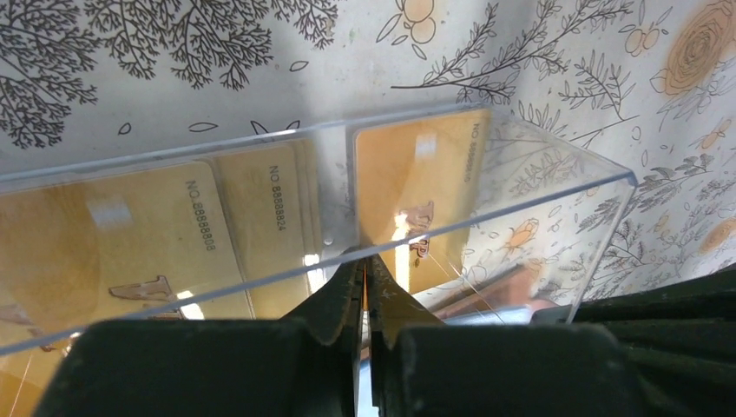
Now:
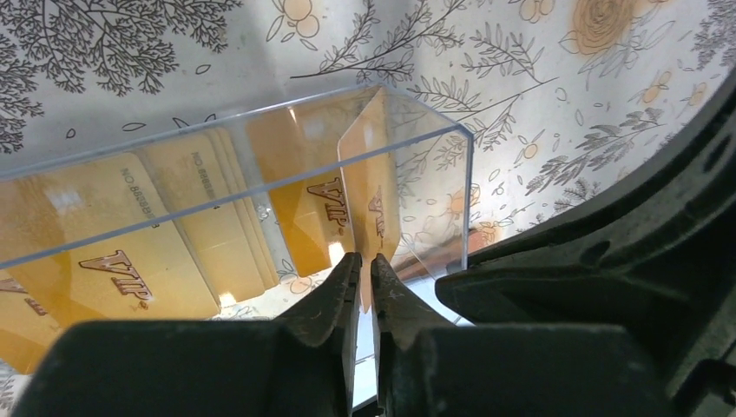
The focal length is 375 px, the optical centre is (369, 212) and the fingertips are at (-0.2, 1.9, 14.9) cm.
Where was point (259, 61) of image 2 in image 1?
[362, 64]
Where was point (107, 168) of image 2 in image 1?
[164, 176]
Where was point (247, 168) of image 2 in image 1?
[324, 190]
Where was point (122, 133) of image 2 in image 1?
[188, 134]
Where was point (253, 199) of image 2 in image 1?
[323, 224]
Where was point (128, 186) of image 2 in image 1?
[191, 201]
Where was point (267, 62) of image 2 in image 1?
[371, 66]
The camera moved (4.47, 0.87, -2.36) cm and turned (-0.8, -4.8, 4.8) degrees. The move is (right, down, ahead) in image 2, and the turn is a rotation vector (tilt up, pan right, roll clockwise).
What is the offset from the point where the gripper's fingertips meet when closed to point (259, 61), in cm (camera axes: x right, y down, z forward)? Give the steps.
Same point in image 1: (362, 64)
Lens distortion: small
Without the rotation = (362, 64) rotated by (0.8, 4.8, -4.8) degrees = (381, 58)
Disparity in x = 381 - 259 = 122 px
Pixels from centre = 381 - 369 = 12 px
Depth = (focal length * move right - pixels from centre * move ahead) / disparity = (375 * 4.47 - 12 * (-2.36)) / 122 = (1676.25 - (-28.32)) / 122 = 1704.57 / 122 = 14.0 cm
Right of the camera = (x - centre x) * depth / focal length = (259 - 369) * 14.0 / 375 = -4.1 cm
Down from the camera = (y - centre y) * depth / focal length = (61 - 212) * 14.0 / 375 = -5.6 cm
From the fingertips = (right, down, depth) - fingertips = (-4.1, -5.6, 14.0) - (-0.2, 1.9, 14.9) = (-3.9, -7.5, -0.9) cm
Is that point where the fingertips would close? no
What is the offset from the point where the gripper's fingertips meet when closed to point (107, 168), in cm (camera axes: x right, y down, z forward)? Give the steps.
Same point in image 1: (164, 176)
Lens distortion: small
Without the rotation = (164, 176) rotated by (0.8, 4.8, -4.8) degrees = (201, 188)
Disparity in x = 201 - 107 = 94 px
Pixels from centre = 201 - 369 = -168 px
Depth = (focal length * move right - pixels from centre * move ahead) / disparity = (375 * 4.47 - (-168) * (-2.36)) / 94 = (1676.25 - 396.48) / 94 = 1279.77 / 94 = 13.6 cm
Right of the camera ≈ -9.7 cm
Down from the camera ≈ -1.6 cm
From the fingertips = (right, down, depth) - fingertips = (-9.7, -1.6, 13.6) - (-0.2, 1.9, 14.9) = (-9.5, -3.5, -1.3) cm
Is that point where the fingertips would close? no
